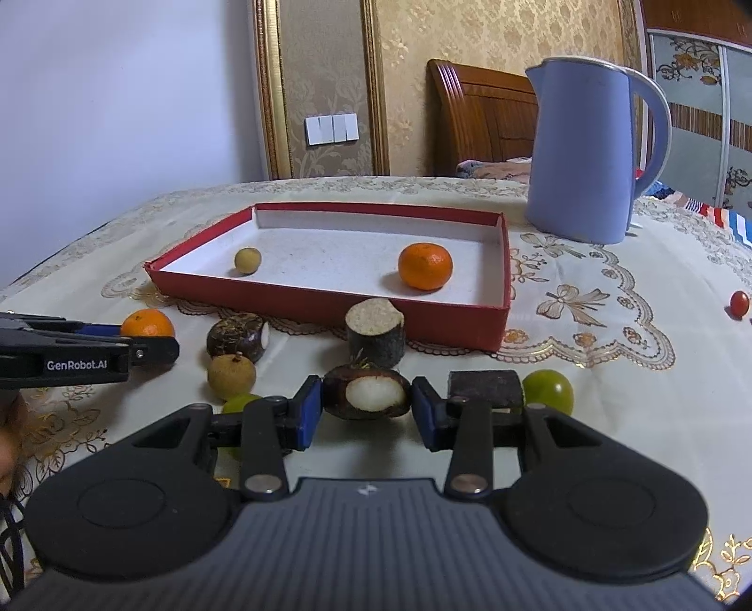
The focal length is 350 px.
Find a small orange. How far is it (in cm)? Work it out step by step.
Location: (424, 263)
Endpoints: (397, 266), (452, 266)
Size in pixels = 452 - 397 = 55 px
Physical size ≈ 4.4 cm
Depth = focal length · physical size / size in pixels = 350 · 4.4 / 55 = 28.0 cm
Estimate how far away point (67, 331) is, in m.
0.18
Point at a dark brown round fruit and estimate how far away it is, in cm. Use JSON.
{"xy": [244, 333], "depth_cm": 21.5}
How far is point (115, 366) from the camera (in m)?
0.14
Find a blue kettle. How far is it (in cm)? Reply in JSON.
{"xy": [583, 191], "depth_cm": 34.4}
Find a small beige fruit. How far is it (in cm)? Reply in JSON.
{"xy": [231, 374], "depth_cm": 18.4}
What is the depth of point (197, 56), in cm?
78.6
